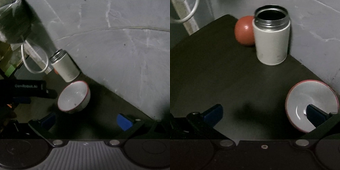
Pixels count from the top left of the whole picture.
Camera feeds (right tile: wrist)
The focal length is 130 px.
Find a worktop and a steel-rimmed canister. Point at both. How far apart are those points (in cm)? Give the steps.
Worktop: pixel (211, 68), depth ≈ 28.2 cm
Steel-rimmed canister: pixel (272, 38), depth ≈ 22.6 cm
Gap across the image ≈ 14.5 cm
Depth gap = 28.2 - 22.6 = 5.6 cm
Straight-line distance = √(gap across the image² + depth gap²) = √(14.5² + 5.6²) = 15.5 cm
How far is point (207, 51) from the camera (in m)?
0.31
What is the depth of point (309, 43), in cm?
22.8
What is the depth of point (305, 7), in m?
0.18
